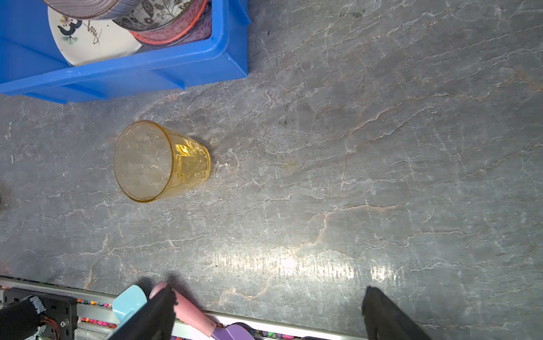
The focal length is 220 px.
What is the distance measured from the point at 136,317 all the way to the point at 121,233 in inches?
14.27

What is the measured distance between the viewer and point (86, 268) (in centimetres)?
38.8

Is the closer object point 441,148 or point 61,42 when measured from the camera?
point 441,148

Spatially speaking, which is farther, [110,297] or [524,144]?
[110,297]

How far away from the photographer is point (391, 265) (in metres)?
0.251

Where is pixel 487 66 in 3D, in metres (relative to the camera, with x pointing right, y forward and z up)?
(0.220, 0.230, 0.098)

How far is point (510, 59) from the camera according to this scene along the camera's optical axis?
8.83 inches

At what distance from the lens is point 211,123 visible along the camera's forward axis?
319mm

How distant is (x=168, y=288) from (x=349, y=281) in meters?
0.231

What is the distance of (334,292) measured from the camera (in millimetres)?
267

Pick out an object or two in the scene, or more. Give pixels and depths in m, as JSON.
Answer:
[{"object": "tabletop", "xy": [394, 155], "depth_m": 0.252}]

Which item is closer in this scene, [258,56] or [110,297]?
[258,56]

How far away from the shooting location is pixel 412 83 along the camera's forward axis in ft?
0.814

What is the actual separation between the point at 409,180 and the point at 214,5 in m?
0.260

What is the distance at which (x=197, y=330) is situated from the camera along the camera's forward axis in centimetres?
32.2

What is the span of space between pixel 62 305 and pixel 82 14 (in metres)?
0.466

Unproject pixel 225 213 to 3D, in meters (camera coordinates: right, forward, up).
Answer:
(-0.064, 0.310, -0.057)

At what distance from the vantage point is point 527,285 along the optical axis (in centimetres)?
21.7
